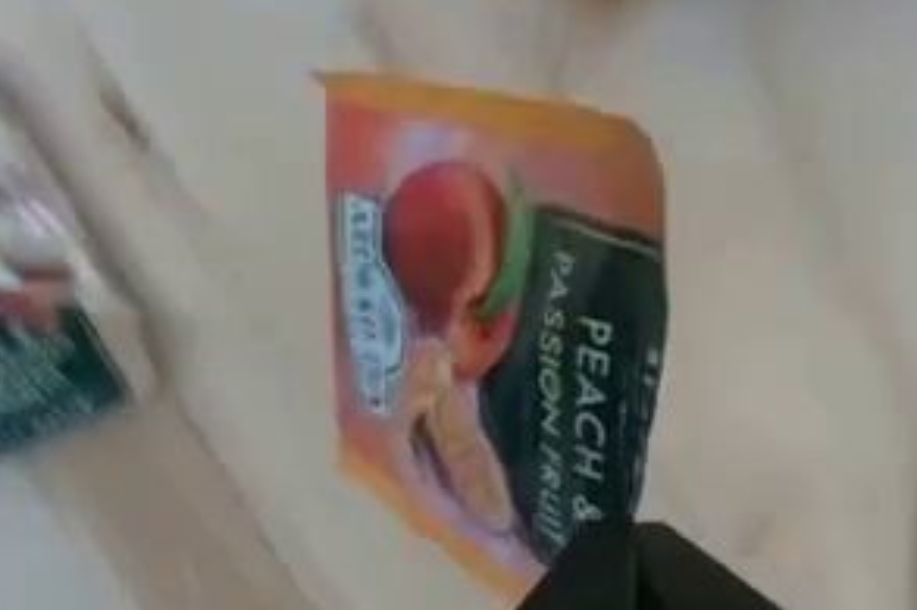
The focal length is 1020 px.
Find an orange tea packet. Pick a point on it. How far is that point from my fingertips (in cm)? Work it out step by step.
Where the fingertips would meet: at (629, 556), depth ≈ 10.9 cm
Orange tea packet: at (496, 189), depth ≈ 12.7 cm
Forward = object depth − fingertip depth = 12.7 − 10.9 = 1.8 cm
Right of the fingertips ≈ -1.5 cm
Down from the fingertips ≈ -4.3 cm
Distance = √(forward² + right² + down²) = √(1.8² + (-1.5)² + (-4.3)²) = 4.9 cm
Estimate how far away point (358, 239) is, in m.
0.14
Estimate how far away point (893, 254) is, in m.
0.23
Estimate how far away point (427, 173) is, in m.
0.13
